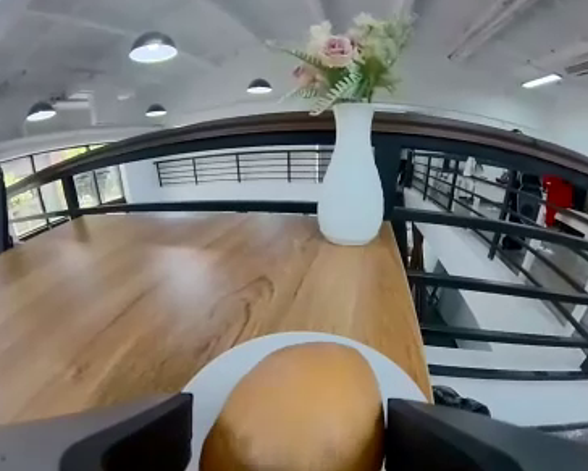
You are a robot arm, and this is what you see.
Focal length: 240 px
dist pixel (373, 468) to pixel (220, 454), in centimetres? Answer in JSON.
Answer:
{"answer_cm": 5.3}
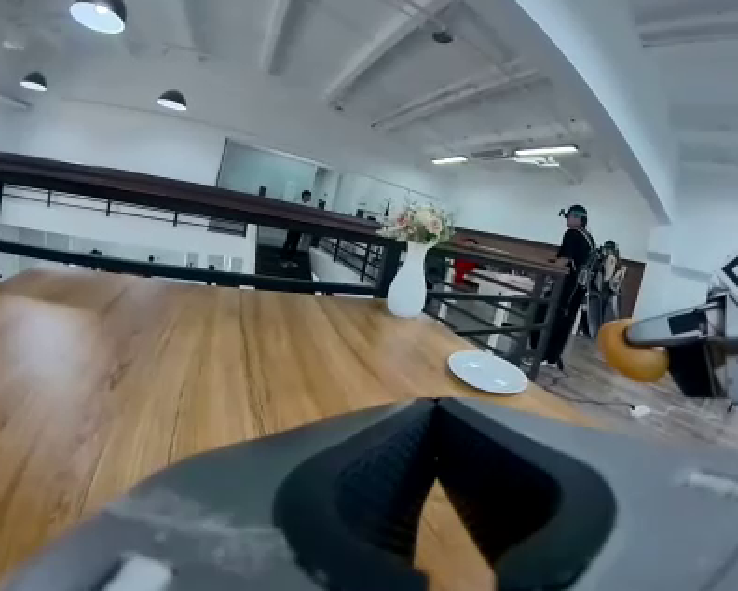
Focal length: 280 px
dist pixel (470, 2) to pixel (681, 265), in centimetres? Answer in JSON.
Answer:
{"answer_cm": 468.9}
